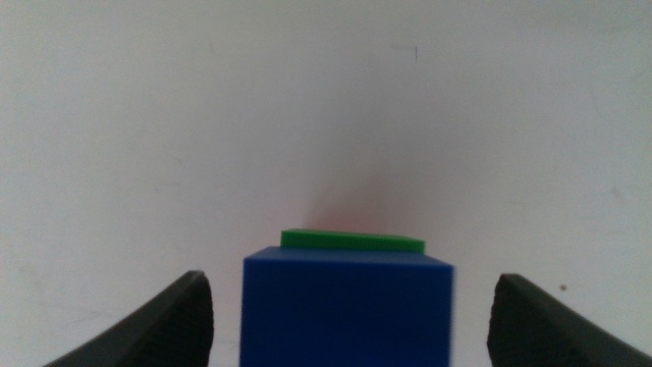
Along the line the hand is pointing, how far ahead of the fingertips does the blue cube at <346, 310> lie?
0.6 centimeters.
